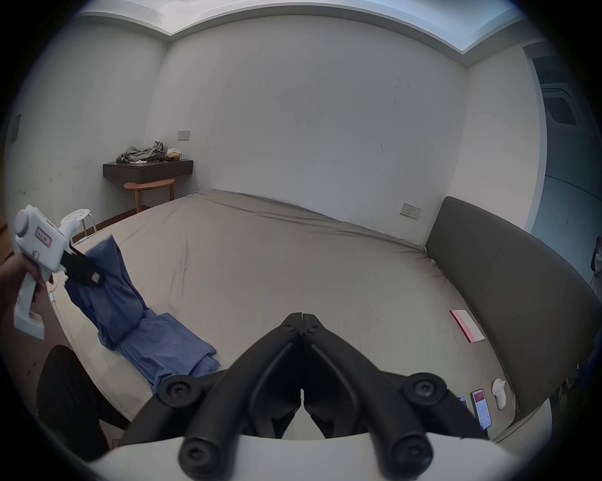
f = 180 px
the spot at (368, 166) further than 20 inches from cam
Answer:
Yes
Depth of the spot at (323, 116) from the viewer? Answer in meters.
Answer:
The depth is 1.112 meters.
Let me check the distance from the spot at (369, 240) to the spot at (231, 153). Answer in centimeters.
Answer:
I'd say 130.4 centimeters.
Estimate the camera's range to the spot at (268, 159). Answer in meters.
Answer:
About 1.316 meters from the camera.
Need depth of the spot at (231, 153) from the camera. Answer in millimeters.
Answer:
The spot at (231, 153) sits about 1342 millimeters away.
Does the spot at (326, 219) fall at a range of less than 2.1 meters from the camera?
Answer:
Yes
